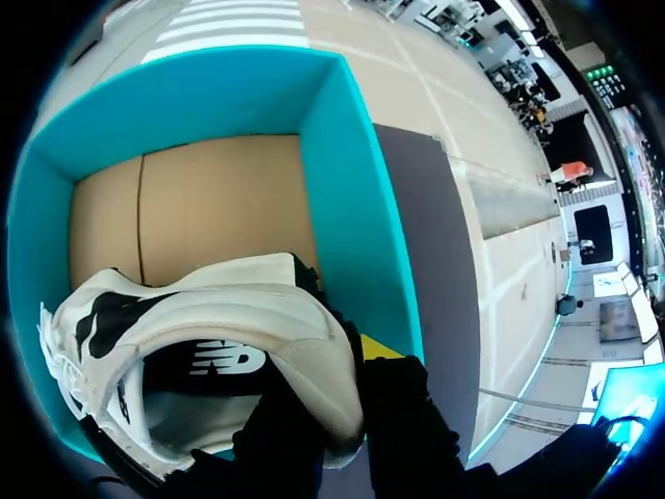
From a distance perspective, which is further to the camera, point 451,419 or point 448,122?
point 448,122

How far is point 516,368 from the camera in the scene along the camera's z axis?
6.898 feet

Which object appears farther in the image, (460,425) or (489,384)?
(489,384)

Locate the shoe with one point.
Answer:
(209, 313)

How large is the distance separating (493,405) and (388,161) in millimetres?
3068

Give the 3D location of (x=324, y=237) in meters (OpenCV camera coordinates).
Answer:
(-0.023, -0.019, 0.224)

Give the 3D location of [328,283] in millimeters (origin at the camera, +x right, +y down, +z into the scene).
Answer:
(-19, 30, 235)

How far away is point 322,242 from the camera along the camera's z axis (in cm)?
23.2

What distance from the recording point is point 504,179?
2279mm

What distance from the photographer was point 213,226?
0.200 meters

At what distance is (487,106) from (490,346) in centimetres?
383.5

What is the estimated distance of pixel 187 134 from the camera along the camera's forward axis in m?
0.170

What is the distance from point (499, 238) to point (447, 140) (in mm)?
1161

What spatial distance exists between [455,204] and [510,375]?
121.21 inches

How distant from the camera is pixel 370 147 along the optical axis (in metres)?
0.132

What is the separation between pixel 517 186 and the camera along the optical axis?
2.541 meters

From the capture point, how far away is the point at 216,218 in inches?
7.95

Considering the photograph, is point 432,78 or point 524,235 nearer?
point 432,78
